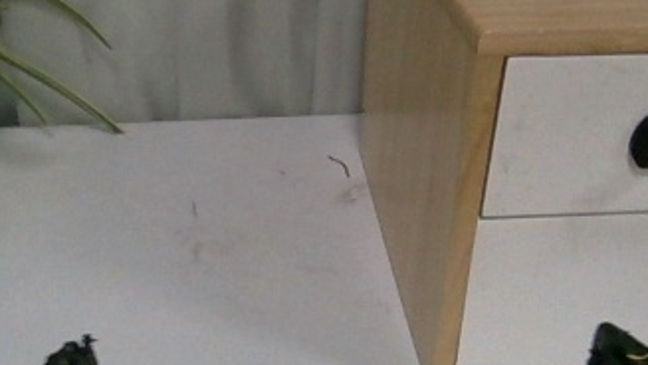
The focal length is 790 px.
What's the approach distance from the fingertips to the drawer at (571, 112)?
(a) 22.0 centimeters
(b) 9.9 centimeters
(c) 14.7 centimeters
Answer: (a)
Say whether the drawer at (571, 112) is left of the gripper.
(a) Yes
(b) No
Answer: (b)
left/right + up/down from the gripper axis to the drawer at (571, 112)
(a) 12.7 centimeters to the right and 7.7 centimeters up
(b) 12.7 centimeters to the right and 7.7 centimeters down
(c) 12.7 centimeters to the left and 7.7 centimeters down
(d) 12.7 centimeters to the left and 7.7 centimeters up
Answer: (b)
